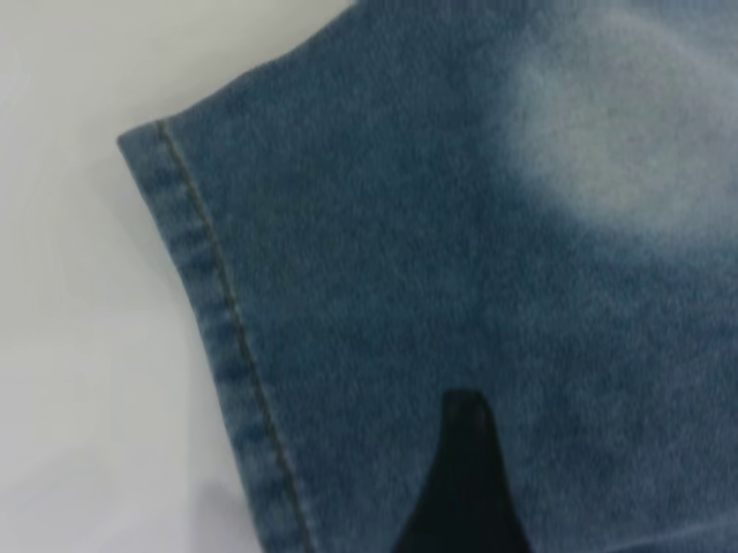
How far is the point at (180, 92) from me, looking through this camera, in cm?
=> Maybe 27.3 centimeters.
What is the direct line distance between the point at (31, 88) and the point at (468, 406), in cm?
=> approx 22.9 centimeters
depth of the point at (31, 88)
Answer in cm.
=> It's about 26.9 centimeters away.
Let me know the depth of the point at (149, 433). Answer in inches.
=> 9.7 inches, roughly.
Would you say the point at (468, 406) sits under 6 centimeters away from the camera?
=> no
